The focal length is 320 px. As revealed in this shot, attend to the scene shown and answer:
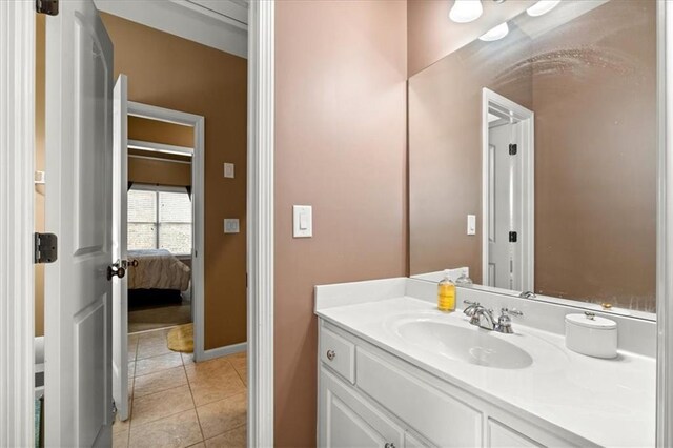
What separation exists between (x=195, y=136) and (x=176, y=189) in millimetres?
4662

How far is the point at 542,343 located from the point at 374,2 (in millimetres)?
1591

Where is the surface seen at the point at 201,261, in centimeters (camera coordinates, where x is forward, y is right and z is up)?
(284, -121, -33)

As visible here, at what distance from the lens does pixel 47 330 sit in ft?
3.27

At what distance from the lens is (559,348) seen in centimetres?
92

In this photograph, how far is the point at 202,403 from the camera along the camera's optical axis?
2.11 m

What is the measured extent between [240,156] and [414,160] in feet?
6.53

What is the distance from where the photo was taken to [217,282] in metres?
2.93

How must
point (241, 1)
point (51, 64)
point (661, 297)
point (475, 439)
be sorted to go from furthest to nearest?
1. point (241, 1)
2. point (51, 64)
3. point (475, 439)
4. point (661, 297)

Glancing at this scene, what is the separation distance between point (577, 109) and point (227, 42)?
2882 millimetres

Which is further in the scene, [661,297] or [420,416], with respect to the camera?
[420,416]

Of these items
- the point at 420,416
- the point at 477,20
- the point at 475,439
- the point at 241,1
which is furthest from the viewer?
the point at 241,1

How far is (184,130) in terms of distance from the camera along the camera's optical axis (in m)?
4.14

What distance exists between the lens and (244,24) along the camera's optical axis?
273 centimetres

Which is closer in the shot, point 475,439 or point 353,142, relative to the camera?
point 475,439

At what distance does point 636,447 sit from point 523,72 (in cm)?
117

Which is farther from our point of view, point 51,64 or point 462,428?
point 51,64

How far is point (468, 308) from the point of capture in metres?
1.20

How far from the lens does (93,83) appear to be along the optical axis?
1323 millimetres

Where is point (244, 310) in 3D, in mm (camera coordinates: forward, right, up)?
(3068, -888, -838)

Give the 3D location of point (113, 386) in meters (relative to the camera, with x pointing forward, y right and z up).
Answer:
(1.86, -1.31, -0.95)

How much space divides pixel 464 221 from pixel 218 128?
95.1 inches

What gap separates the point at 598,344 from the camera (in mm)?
857
